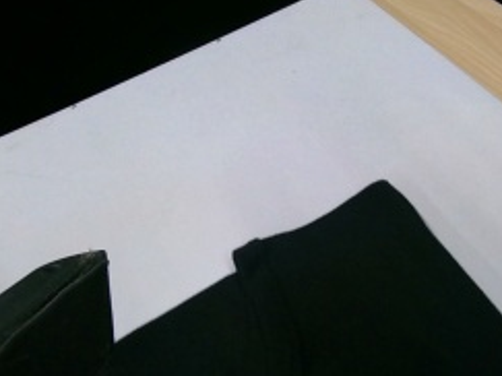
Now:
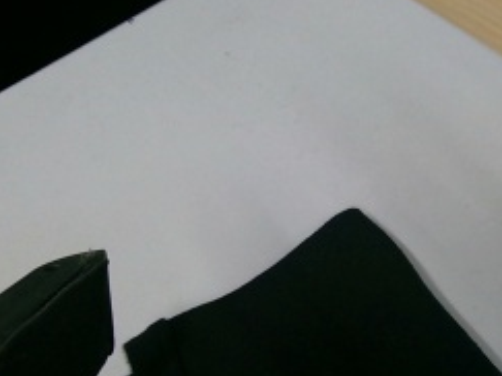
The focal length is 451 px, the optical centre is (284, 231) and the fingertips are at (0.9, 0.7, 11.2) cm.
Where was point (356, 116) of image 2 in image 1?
[386, 123]
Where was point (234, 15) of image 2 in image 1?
[298, 44]
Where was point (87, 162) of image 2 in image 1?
[190, 139]
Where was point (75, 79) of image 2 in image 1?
[178, 80]
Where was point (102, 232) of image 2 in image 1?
[205, 187]
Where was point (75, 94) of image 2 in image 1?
[178, 90]
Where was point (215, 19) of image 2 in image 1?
[284, 45]
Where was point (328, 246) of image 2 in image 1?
[366, 204]
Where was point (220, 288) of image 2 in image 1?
[288, 223]
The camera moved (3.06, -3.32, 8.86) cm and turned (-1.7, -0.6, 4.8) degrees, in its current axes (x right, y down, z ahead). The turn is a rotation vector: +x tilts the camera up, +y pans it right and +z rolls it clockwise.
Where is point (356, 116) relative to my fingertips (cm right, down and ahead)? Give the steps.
Same point in image 1: (386, 123)
Lens distortion: small
With the camera's turn undone = (386, 123) rotated by (1.7, 0.6, -4.8) degrees = (382, 100)
Parallax in x = 382 - 356 = 26 px
Pixels from centre = 382 - 284 = 98 px
Depth = (focal length * move right - pixels from centre * move ahead) / parallax = (451 * 3.06 - 98 * 8.86) / 26 = (1380.06 - 868.28) / 26 = 511.78 / 26 = 19.7 cm
Right of the camera = (x - centre x) * depth / focal length = (356 - 284) * 19.7 / 451 = 3.1 cm
Down from the camera = (y - centre y) * depth / focal length = (116 - 231) * 19.7 / 451 = -5.0 cm
From the fingertips = (right, down, depth) - fingertips = (3.1, -5.0, 19.7) - (0.9, 0.7, 11.2) = (2.2, -5.7, 8.5) cm
Would closing now pinch that exact spot? no
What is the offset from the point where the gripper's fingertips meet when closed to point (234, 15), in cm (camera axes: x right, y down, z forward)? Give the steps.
Same point in image 1: (298, 44)
Lens distortion: small
With the camera's turn undone = (298, 44) rotated by (1.7, 0.6, -4.8) degrees = (286, 27)
Parallax in x = 286 - 234 = 52 px
Pixels from centre = 286 - 284 = 2 px
Depth = (focal length * move right - pixels from centre * move ahead) / parallax = (451 * 3.06 - 2 * 8.86) / 52 = (1380.06 - 17.72) / 52 = 1362.34 / 52 = 26.2 cm
Right of the camera = (x - centre x) * depth / focal length = (234 - 284) * 26.2 / 451 = -2.9 cm
Down from the camera = (y - centre y) * depth / focal length = (15 - 231) * 26.2 / 451 = -12.5 cm
From the fingertips = (right, down, depth) - fingertips = (-2.9, -12.5, 26.2) - (0.9, 0.7, 11.2) = (-3.8, -13.2, 15.0) cm
Would closing now pinch that exact spot? no
